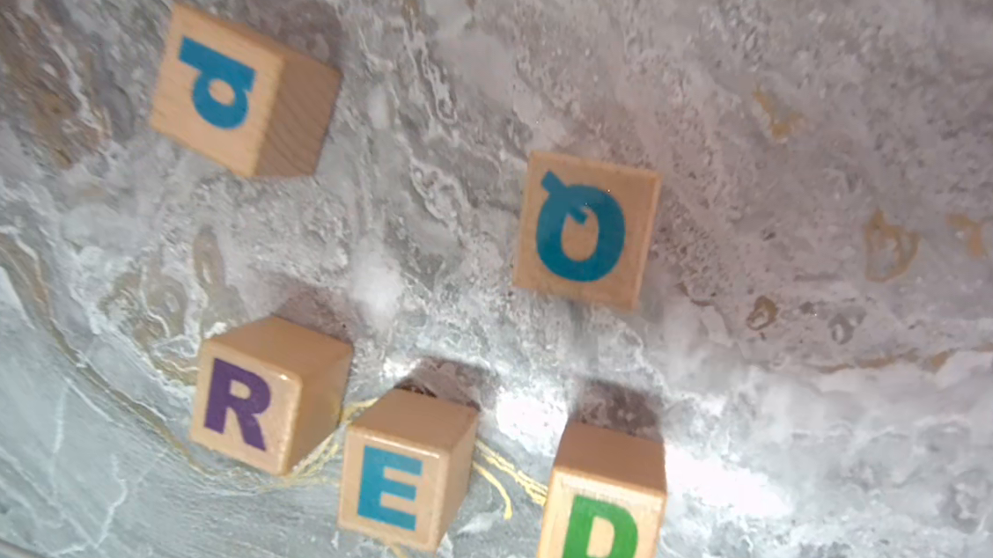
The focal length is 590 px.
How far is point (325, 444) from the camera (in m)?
0.193
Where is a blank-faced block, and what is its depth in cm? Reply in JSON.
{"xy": [274, 371], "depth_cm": 15.6}
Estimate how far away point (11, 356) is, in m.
0.205
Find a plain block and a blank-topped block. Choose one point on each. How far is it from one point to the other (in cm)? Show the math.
Plain block: at (409, 449), depth ~ 15.5 cm
Blank-topped block: at (603, 515), depth ~ 15.0 cm
Difference across the image ~ 5.2 cm
Depth difference = 15.5 - 15.0 = 0.5 cm
Straight-line distance = sqrt(difference across the image**2 + depth difference**2) = sqrt(5.2**2 + 0.5**2) = 5.2 cm
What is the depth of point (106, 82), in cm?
17.7
